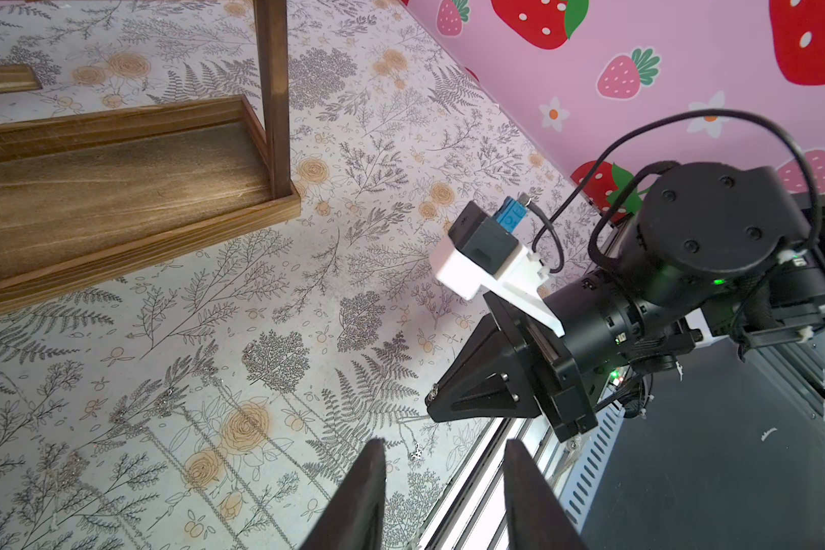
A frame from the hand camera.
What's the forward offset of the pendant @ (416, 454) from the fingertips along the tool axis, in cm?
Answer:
about 17.0 cm
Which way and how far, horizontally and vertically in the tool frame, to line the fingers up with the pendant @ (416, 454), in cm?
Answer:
left: 3.9 cm, down: 24.7 cm
